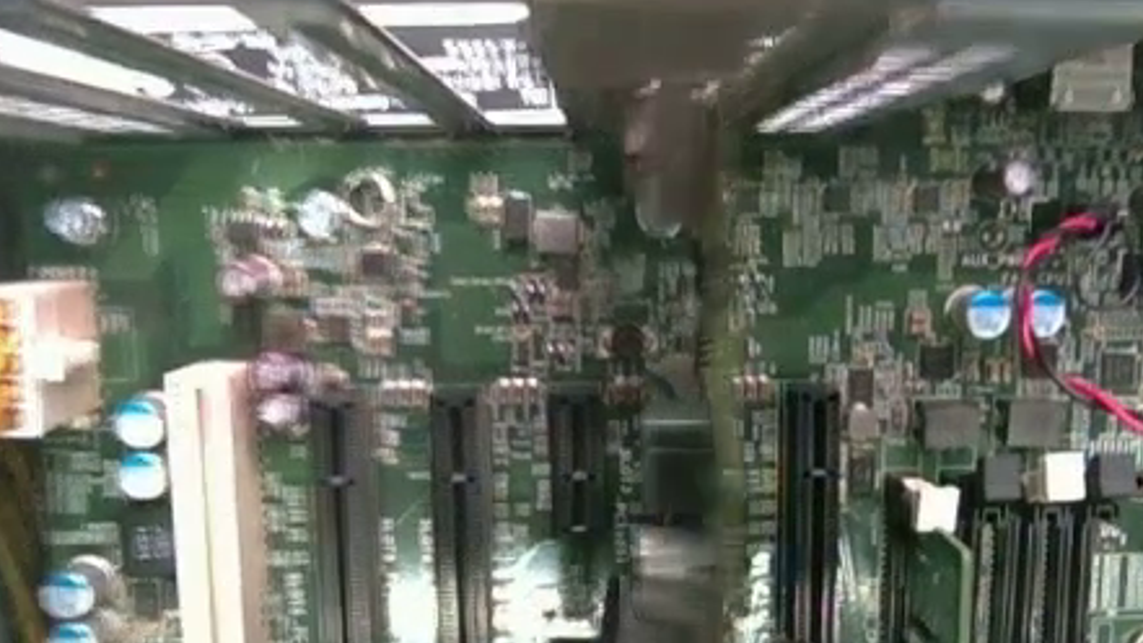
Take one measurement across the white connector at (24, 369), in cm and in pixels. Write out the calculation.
Actual size ≈ 2.4 cm
Endpoints: (19, 284), (28, 437)
Size in pixels = √((28 − 19)² + (437 − 284)²) = 153 px
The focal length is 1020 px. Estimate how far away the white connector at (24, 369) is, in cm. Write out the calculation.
Distance = focal length × actual size / size in pixels = 1020 × 2.4 / 153 = 16.0 cm
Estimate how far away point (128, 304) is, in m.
0.176
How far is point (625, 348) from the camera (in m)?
0.180
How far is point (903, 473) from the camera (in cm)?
18.4
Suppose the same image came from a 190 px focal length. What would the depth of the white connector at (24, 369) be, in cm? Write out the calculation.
Distance = focal length × actual size / size in pixels = 190 × 2.4 / 153 = 3.0 cm
